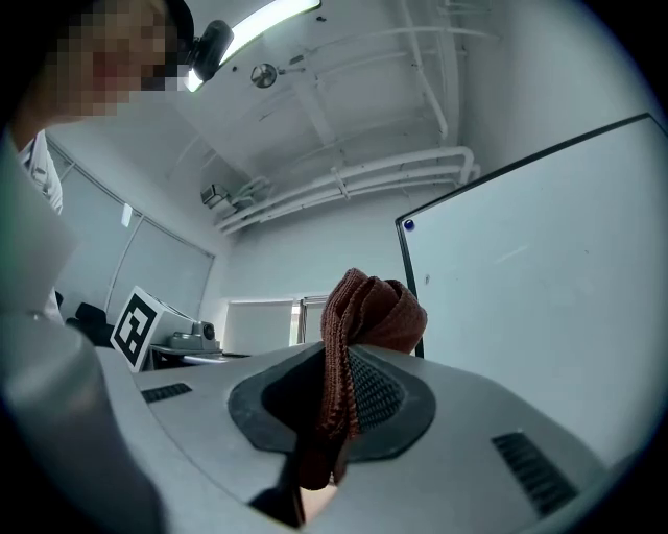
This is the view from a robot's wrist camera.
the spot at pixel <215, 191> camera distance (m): 1.86
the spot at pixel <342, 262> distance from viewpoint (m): 1.60
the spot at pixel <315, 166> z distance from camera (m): 2.04
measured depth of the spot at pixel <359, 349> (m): 0.09
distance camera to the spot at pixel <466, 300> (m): 0.28
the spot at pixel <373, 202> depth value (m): 1.75
